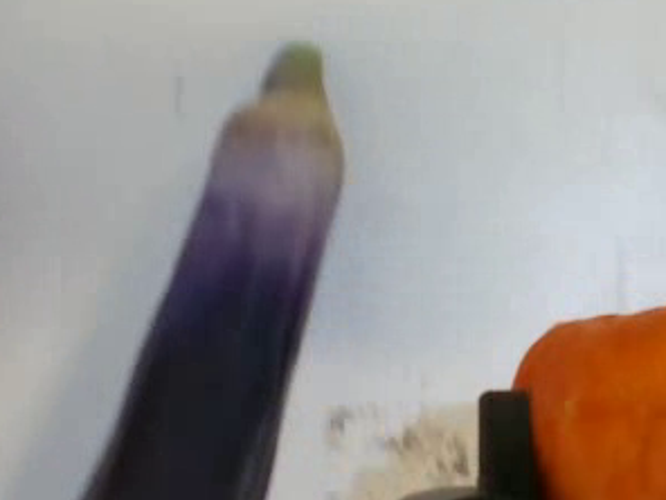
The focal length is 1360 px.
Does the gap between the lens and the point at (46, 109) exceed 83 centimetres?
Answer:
no
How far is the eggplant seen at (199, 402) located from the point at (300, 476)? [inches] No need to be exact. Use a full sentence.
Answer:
Taking depth into account, the eggplant seen at (199, 402) and the point at (300, 476) are 2 inches apart.
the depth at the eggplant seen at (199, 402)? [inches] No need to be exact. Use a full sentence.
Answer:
Measured from the camera, the eggplant seen at (199, 402) is 11 inches away.
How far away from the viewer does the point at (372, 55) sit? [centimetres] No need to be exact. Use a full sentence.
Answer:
Measured from the camera, the point at (372, 55) is 33 centimetres away.
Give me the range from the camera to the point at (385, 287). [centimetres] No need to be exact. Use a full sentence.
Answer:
The depth of the point at (385, 287) is 32 centimetres.
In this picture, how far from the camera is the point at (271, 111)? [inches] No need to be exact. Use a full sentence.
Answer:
In camera coordinates, the point at (271, 111) has a depth of 13 inches.
